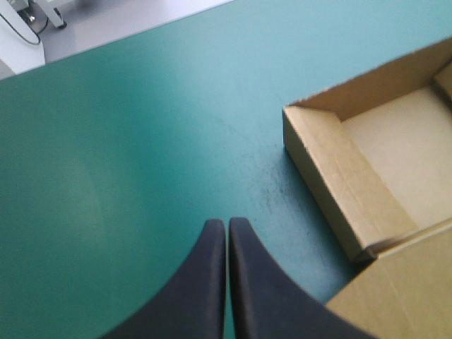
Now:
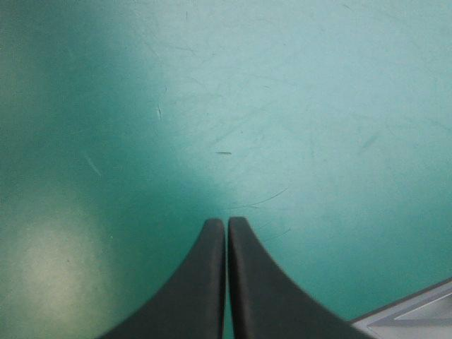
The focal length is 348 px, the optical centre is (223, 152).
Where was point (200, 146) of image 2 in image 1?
out of view
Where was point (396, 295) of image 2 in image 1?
out of view
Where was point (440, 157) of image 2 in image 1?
out of view
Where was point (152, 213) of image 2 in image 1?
out of view
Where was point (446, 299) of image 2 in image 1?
out of view
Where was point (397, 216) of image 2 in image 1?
out of view
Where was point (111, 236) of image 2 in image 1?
out of view
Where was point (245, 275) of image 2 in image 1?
on the gripper
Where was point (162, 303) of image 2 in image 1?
on the gripper
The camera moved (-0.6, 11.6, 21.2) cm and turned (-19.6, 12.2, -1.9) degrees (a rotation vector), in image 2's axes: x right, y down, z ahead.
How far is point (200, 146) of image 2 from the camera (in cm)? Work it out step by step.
Same point in image 1: out of view, so can't triangulate
Depth by eye: about 23.4 cm
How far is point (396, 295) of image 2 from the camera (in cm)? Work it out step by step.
Same point in image 1: out of view, so can't triangulate
Depth by eye: about 23.1 cm
